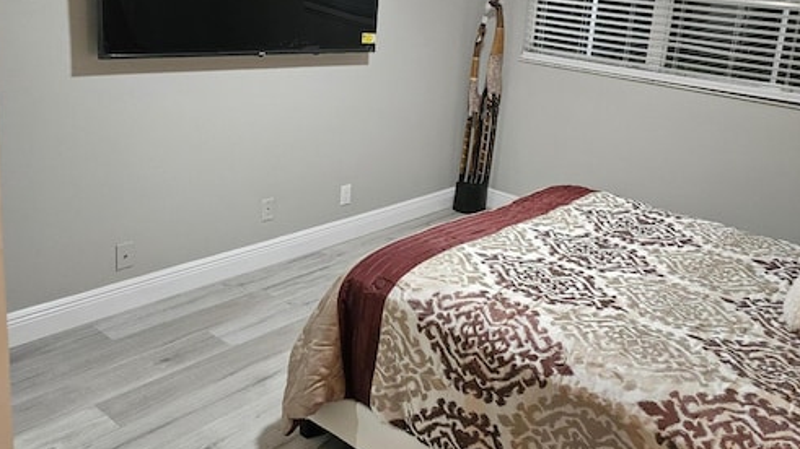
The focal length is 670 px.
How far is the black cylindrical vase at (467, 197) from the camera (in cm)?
460.5
